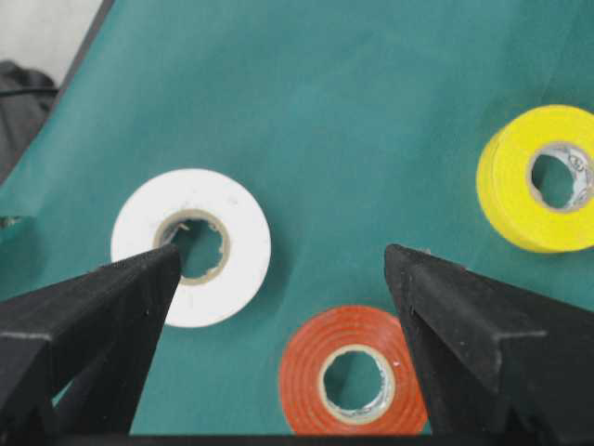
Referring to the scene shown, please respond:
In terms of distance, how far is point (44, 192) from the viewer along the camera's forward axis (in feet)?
0.946

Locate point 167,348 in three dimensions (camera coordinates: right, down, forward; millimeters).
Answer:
(-61, 56, 290)

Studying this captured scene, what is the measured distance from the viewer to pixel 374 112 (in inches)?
11.81

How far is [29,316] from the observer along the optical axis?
9.5 cm

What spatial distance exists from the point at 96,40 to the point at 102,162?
2.33 inches

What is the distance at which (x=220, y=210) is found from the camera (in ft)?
0.924

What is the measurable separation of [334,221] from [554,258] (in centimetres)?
11.3

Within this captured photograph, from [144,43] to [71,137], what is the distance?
5.8cm

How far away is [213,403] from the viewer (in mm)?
290

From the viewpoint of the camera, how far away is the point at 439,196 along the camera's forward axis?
0.300 metres

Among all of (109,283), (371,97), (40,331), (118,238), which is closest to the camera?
(40,331)

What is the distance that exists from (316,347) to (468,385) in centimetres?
16.2

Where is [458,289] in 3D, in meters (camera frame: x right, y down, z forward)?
(0.029, 0.010, 0.107)

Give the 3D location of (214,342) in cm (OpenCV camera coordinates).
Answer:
(-3.9, 5.3, 29.2)

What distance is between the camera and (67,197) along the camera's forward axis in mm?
289

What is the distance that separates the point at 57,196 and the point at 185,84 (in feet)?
0.269

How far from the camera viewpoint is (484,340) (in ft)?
0.293

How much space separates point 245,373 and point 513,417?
221mm

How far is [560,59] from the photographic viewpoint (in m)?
0.306

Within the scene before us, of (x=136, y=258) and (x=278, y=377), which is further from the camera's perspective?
(x=278, y=377)

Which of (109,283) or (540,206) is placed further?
(540,206)

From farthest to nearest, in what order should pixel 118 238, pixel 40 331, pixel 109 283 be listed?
1. pixel 118 238
2. pixel 109 283
3. pixel 40 331

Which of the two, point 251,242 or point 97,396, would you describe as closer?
point 97,396
